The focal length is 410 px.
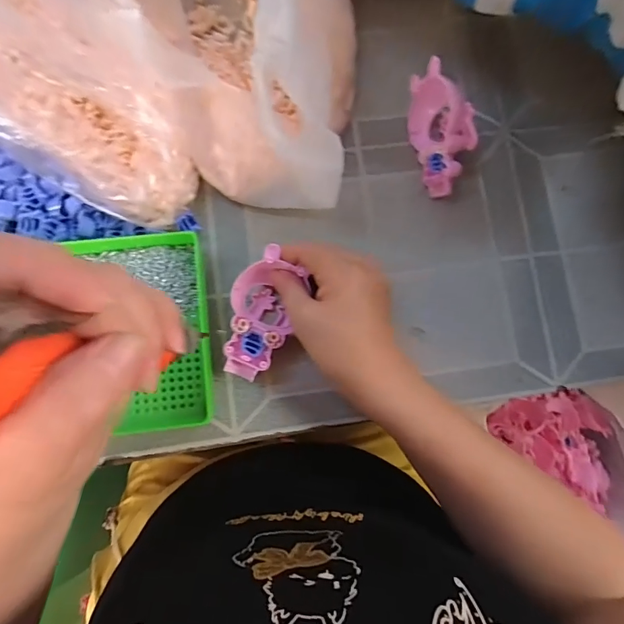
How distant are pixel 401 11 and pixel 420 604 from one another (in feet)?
1.534

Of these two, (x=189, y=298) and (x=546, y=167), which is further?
(x=546, y=167)

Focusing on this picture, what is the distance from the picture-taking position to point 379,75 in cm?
37.9

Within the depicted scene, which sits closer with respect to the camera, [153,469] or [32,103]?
[32,103]

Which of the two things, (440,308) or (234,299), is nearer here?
(234,299)

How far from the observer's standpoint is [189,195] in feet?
1.124

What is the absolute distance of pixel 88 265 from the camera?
0.138 metres

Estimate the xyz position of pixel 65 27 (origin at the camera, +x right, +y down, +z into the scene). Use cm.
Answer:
(-17.6, -20.2, 28.9)

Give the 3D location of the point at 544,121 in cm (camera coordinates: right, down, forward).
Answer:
(21.5, -17.6, 37.5)

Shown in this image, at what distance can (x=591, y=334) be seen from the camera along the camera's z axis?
358mm

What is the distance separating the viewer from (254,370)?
1.022 ft

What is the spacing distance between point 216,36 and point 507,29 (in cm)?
27.6

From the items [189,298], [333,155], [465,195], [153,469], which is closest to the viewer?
[333,155]

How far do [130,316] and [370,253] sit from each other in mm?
248

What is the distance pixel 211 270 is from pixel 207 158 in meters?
0.094

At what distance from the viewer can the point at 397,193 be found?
1.199 ft

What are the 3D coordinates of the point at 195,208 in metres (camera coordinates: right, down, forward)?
(-0.102, -0.090, 0.353)

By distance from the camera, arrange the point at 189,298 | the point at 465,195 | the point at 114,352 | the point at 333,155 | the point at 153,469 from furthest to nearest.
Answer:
the point at 153,469
the point at 465,195
the point at 189,298
the point at 333,155
the point at 114,352

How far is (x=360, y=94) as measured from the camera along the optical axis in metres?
0.375

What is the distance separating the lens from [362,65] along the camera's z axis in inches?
14.85

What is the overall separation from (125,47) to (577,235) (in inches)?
15.64

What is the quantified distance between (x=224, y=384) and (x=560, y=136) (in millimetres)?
373

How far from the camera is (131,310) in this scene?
15.4cm
